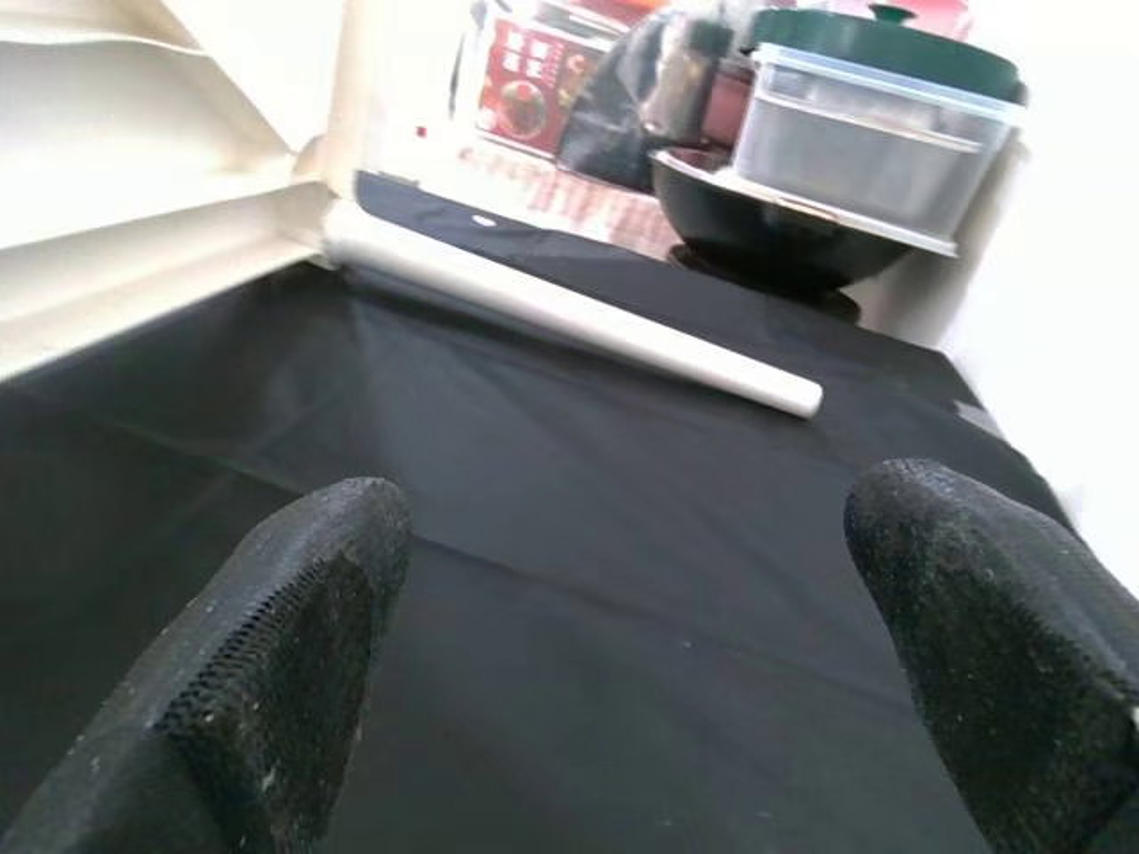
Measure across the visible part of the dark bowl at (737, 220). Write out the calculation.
Actual size ≈ 28.2 cm
Endpoints: (654, 179), (856, 279)
Size in the image = sqrt((856 - 654)^2 + (279 - 179)^2) = 225 px
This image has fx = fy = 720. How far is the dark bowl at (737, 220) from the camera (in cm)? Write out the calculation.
Distance from the camera = focal length * actual size / size in the image = 720 * 28.2 / 225 = 90.2 cm
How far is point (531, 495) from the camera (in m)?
0.37
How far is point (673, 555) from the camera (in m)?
0.36
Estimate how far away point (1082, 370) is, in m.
0.50
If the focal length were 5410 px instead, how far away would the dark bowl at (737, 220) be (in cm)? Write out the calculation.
Distance from the camera = focal length * actual size / size in the image = 5410 * 28.2 / 225 = 678.1 cm
